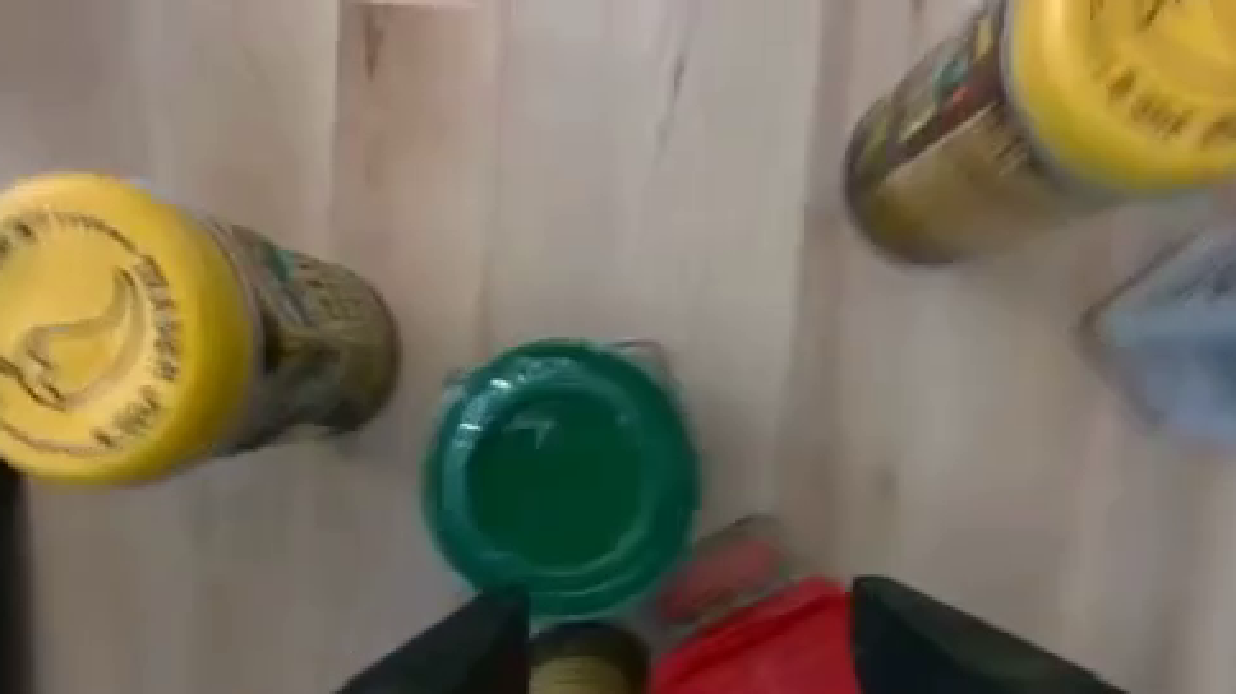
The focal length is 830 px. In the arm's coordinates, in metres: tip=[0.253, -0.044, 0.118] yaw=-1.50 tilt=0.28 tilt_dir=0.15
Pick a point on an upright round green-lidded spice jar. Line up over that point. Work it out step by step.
Upright round green-lidded spice jar: at (557, 478)
Going straight down, the gripper lands at: (671, 567)
Offset right in the picture ≈ -0.019 m
Offset up in the picture ≈ 0.015 m
Picture right, in the arm's axes = (cos(yaw), sin(yaw)) = (cos(-1.50), sin(-1.50)) = (0.071, -0.997)
Picture up, in the arm's axes = (-sin(yaw), cos(yaw)) = (0.997, 0.071)
Move = offset right × picture right + offset up × picture up = -0.019 × (0.071, -0.997) + 0.015 × (0.997, 0.071) = (0.014, 0.020) m
New position = tip + move = (0.253, -0.044) + (0.014, 0.020) = (0.267, -0.024) m
Length of the move = √(0.014² + 0.020²) = 0.024 m
Already lined up (within 0.02 m)? 0.024 ≥ 0.02, so no
